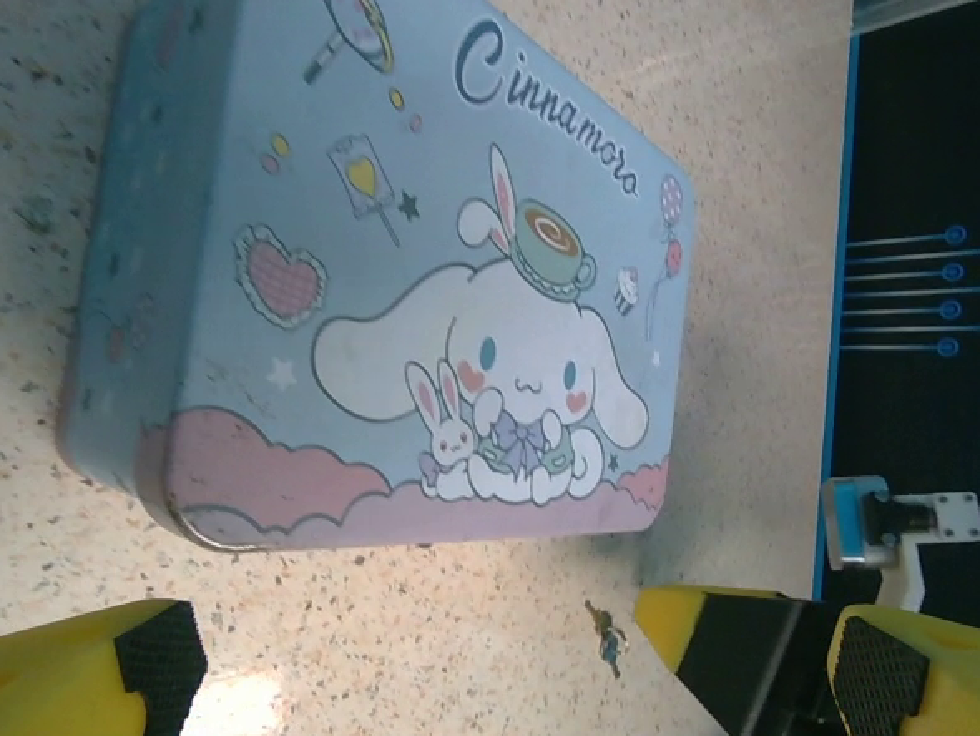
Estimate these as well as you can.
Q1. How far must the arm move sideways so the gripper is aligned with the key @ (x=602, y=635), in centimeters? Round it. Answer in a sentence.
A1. Centering the tool tip on the key @ (x=602, y=635) calls for a sideways translation of 5 cm to the right.

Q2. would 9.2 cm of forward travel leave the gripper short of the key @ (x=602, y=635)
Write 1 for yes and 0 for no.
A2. 1

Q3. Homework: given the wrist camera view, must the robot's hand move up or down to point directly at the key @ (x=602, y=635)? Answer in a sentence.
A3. In this camera frame, the fingers aim at the key @ (x=602, y=635) once they move down.

